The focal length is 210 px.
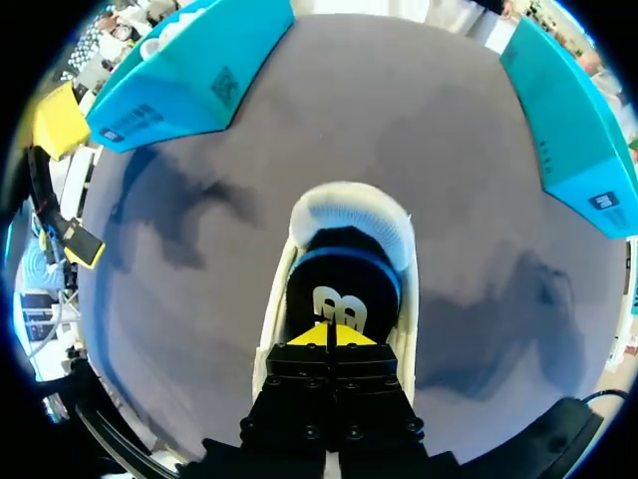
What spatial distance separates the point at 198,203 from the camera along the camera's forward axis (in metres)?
0.20

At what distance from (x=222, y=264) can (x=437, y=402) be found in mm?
271

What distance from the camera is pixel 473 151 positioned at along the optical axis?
0.574 feet

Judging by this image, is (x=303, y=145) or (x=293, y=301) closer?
(x=293, y=301)

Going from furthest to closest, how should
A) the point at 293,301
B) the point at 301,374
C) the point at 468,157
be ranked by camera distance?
the point at 468,157
the point at 293,301
the point at 301,374

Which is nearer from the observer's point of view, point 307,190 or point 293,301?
point 293,301

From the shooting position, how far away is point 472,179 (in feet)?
0.57

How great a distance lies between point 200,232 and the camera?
0.20m

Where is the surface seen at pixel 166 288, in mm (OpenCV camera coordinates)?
(-207, 54, 197)

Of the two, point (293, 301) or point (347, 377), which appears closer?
point (347, 377)

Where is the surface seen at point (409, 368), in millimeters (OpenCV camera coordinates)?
(36, 59, 83)

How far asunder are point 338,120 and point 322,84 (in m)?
0.07

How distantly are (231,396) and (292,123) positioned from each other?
320 millimetres

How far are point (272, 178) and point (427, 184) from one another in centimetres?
14.8

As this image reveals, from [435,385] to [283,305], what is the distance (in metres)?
0.18

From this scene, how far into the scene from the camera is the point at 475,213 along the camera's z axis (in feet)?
0.56

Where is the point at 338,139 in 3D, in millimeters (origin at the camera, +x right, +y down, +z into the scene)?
(5, -105, 189)

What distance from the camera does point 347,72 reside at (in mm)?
195

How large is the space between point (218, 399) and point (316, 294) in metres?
0.23

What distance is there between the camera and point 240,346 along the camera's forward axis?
183 mm

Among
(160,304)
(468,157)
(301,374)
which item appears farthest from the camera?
(160,304)

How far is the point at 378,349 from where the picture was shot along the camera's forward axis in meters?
0.08

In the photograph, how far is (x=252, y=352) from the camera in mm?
181
